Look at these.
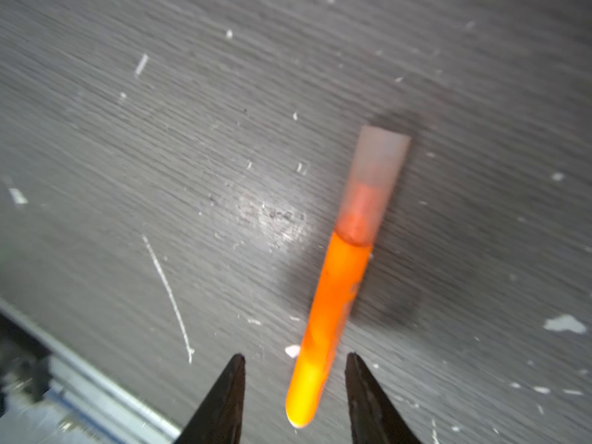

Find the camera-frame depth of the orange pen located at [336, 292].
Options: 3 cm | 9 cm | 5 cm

9 cm

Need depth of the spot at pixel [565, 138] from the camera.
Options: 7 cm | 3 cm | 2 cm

7 cm

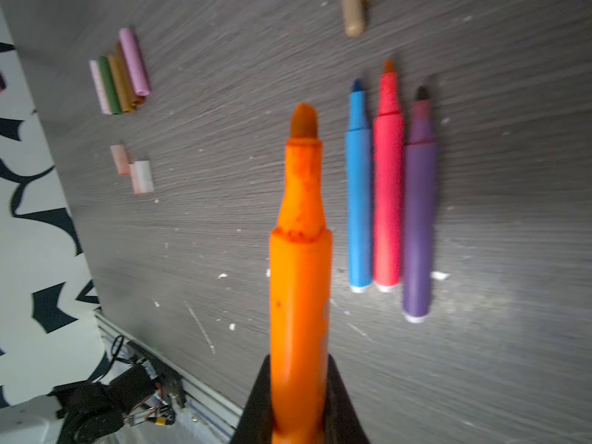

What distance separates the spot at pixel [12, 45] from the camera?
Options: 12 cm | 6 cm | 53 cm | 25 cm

53 cm

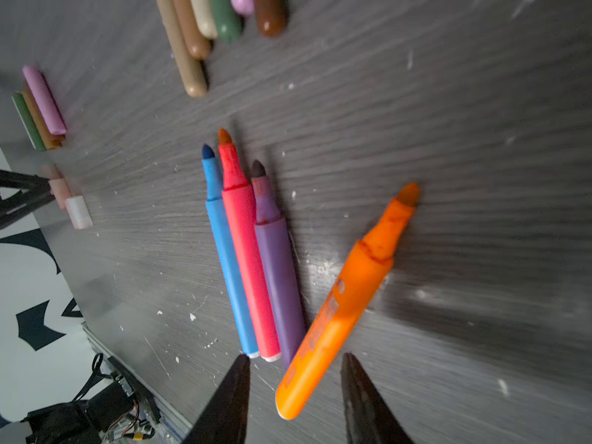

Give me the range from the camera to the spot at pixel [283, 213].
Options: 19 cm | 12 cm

12 cm

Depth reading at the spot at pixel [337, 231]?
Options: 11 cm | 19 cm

11 cm

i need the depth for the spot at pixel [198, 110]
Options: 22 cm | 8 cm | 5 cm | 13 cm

13 cm

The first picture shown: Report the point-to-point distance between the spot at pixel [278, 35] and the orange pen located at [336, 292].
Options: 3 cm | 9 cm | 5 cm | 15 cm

9 cm

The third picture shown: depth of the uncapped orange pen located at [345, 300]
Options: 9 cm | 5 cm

9 cm

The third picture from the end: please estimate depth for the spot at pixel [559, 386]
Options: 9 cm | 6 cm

9 cm

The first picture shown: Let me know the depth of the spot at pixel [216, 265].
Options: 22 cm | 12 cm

12 cm

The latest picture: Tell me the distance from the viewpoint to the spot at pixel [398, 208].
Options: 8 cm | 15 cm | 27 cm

8 cm

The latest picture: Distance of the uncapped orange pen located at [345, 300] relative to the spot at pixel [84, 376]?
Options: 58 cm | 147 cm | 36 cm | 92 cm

92 cm

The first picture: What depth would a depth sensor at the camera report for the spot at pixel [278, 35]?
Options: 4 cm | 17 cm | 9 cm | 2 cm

9 cm

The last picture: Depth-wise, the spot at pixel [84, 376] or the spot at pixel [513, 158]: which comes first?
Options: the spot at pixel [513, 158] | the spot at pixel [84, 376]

the spot at pixel [513, 158]

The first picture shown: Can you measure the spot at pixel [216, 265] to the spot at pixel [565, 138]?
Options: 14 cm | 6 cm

14 cm

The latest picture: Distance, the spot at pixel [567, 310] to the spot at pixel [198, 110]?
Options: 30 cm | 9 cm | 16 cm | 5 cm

16 cm

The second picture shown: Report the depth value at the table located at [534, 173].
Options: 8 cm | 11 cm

11 cm

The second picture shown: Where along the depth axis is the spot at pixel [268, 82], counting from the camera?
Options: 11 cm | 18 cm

18 cm

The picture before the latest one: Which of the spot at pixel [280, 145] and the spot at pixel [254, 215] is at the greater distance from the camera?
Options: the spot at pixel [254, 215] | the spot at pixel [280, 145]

the spot at pixel [254, 215]

